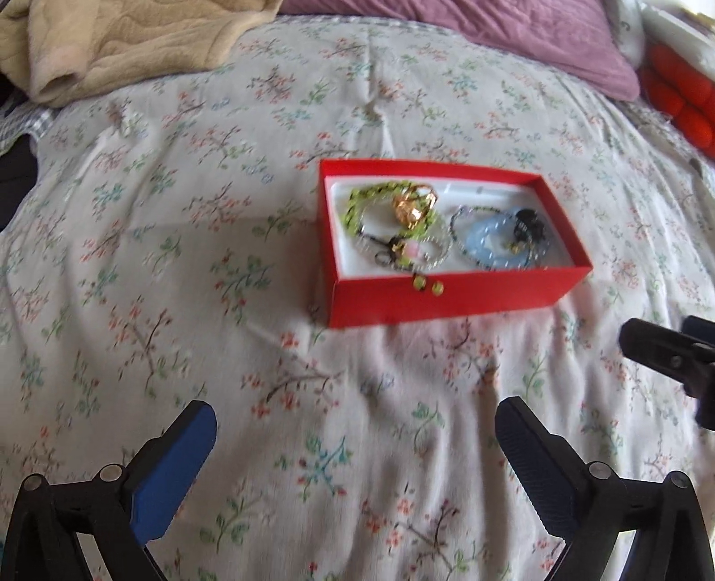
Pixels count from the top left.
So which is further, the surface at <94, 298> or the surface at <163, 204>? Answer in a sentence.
Of the two, the surface at <94, 298> and the surface at <163, 204>, the farther is the surface at <163, 204>.

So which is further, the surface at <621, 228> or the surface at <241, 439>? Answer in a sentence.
Of the two, the surface at <621, 228> and the surface at <241, 439>, the farther is the surface at <621, 228>.

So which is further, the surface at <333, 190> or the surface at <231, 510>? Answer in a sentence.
Of the two, the surface at <333, 190> and the surface at <231, 510>, the farther is the surface at <333, 190>.

